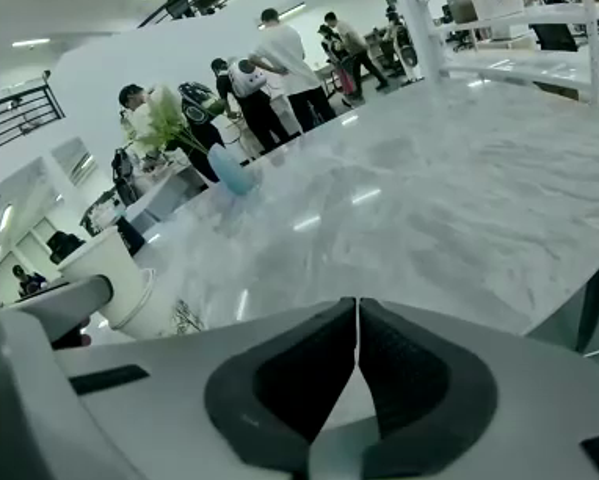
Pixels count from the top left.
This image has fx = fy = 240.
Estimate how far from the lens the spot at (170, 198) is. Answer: 1.65m
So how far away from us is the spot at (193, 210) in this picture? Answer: 0.69m
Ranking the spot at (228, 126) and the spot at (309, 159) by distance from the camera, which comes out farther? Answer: The spot at (228, 126)
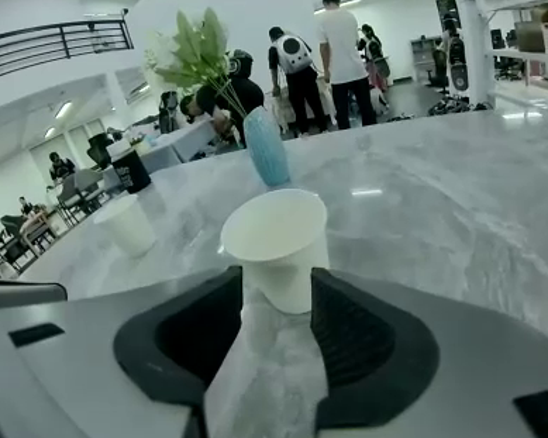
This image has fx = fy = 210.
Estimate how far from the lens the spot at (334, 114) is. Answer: 2.69m
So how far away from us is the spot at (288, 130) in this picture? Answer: 3.22m
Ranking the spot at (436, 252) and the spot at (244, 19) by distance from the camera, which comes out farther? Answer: The spot at (244, 19)
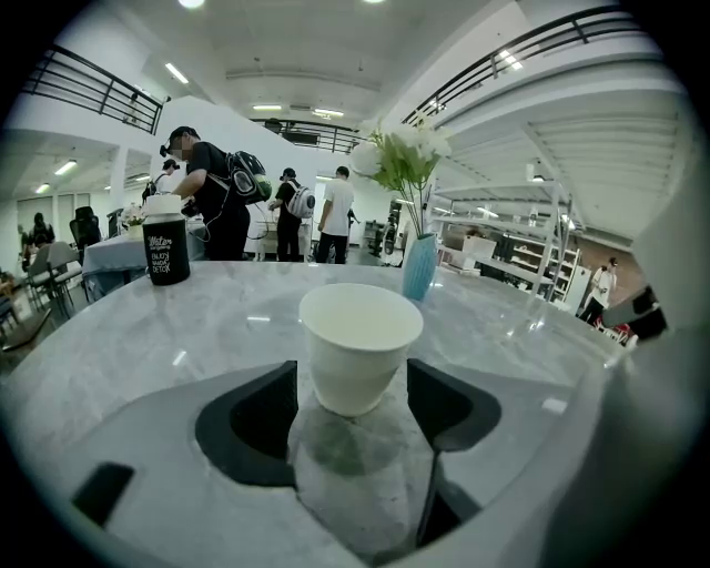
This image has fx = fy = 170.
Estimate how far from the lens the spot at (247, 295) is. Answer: 0.23m
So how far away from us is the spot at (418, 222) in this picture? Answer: 0.28m
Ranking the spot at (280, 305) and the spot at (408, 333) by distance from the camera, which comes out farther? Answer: The spot at (280, 305)
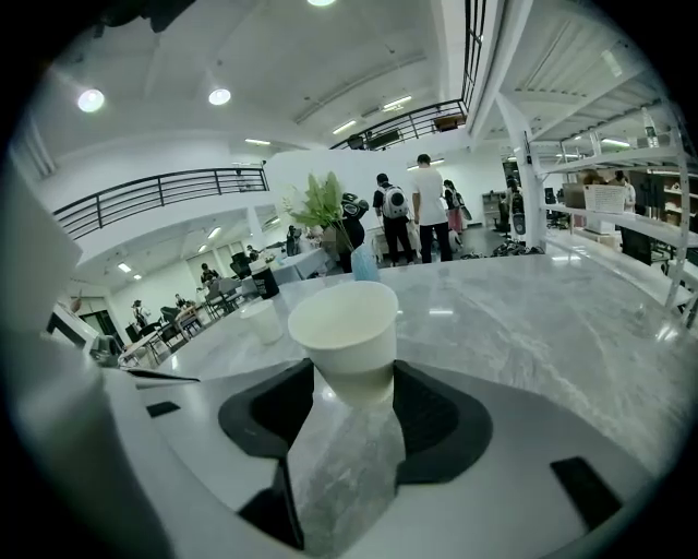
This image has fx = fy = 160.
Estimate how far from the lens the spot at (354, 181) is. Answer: 3.25m
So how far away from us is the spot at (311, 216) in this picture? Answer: 0.32m
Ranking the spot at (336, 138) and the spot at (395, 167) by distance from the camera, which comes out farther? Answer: The spot at (336, 138)
